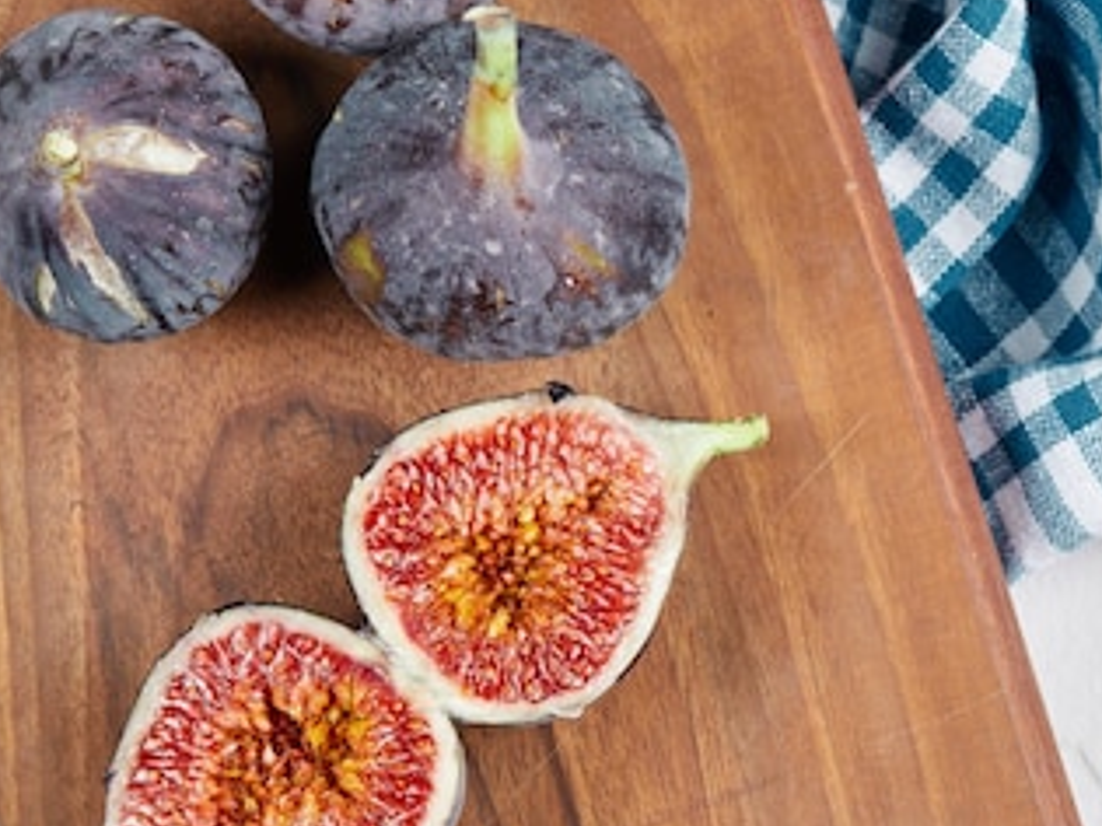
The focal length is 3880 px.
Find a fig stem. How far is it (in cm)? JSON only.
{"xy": [495, 99], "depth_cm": 50.7}
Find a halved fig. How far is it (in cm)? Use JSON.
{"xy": [526, 547], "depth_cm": 55.2}
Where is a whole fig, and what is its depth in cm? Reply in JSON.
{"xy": [502, 190], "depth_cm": 51.5}
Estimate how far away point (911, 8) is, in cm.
62.6
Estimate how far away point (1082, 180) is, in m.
0.621
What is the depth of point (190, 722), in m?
0.549
